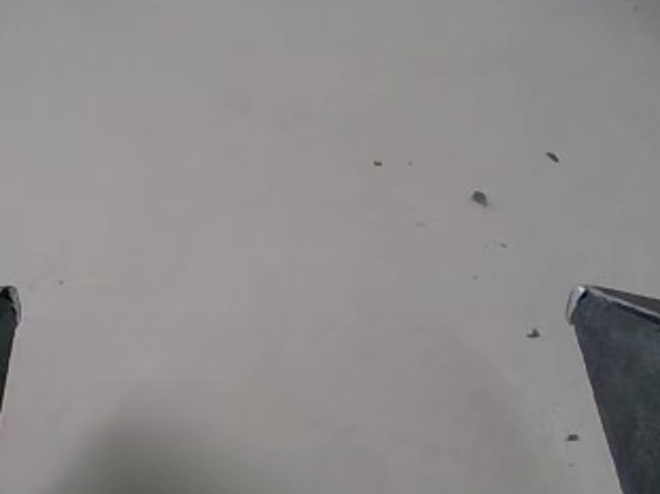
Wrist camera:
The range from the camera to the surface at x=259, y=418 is 12.8 cm.
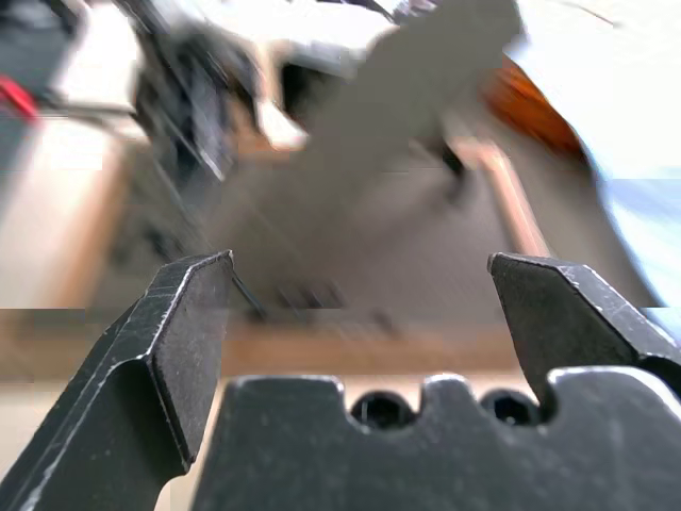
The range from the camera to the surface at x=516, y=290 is 9.3 cm.
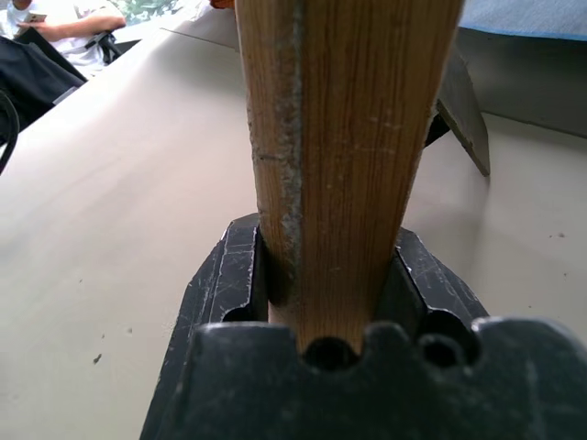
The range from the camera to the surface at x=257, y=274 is 7.1 cm.
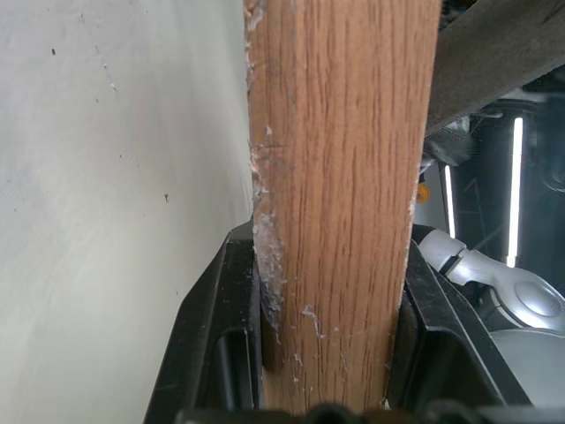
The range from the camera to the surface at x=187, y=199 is 22.8 cm.
